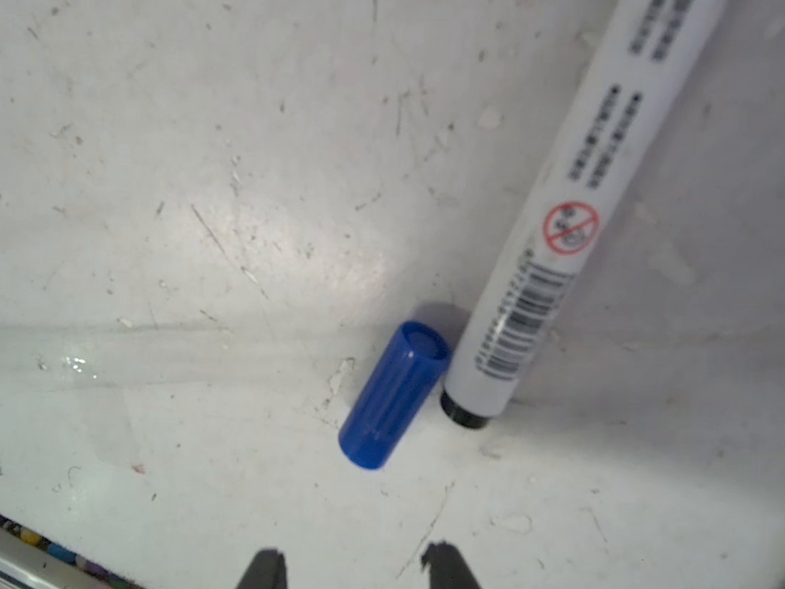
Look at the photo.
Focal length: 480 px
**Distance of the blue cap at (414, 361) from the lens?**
0.102 metres or so.

